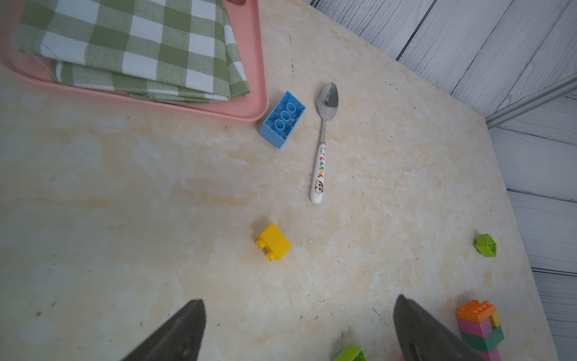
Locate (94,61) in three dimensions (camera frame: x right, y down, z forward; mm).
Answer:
(-168, -102, 170)

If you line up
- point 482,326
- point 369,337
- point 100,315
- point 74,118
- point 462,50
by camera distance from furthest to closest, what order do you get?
1. point 462,50
2. point 482,326
3. point 369,337
4. point 74,118
5. point 100,315

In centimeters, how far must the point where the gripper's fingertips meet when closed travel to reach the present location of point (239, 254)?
12.3

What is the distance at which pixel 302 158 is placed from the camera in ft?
0.893

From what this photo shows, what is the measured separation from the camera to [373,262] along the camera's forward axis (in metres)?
0.284

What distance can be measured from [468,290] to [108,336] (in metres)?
0.514

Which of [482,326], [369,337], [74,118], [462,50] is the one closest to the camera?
[74,118]

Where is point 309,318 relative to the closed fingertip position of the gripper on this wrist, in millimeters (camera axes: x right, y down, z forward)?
(15, 78, 125)

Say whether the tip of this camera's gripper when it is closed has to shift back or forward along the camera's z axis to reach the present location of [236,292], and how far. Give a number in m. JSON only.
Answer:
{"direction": "forward", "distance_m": 0.099}

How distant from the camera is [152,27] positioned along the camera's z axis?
0.660 ft

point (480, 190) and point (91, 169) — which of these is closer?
point (91, 169)

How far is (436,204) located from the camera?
1.312 feet

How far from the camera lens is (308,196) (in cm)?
26.1

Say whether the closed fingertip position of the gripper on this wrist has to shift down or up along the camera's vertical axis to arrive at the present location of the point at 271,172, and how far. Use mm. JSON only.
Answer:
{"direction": "up", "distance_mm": 72}

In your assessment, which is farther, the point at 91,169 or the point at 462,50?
the point at 462,50

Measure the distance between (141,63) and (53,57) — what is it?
2.20 inches

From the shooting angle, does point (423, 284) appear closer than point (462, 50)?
Yes

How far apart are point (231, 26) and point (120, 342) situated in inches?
13.15

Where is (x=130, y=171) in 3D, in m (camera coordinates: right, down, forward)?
(-0.146, -0.016, 0.179)

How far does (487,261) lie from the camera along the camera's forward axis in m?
0.436

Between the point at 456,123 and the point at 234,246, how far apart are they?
66.1 centimetres

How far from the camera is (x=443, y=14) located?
0.423 meters

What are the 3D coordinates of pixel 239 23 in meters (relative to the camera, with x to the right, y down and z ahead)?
(-0.076, -0.215, 0.276)

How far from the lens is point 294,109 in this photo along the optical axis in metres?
0.258

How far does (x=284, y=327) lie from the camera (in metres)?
0.206

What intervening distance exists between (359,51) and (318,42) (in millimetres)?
110

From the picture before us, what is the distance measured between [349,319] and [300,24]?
42.7cm
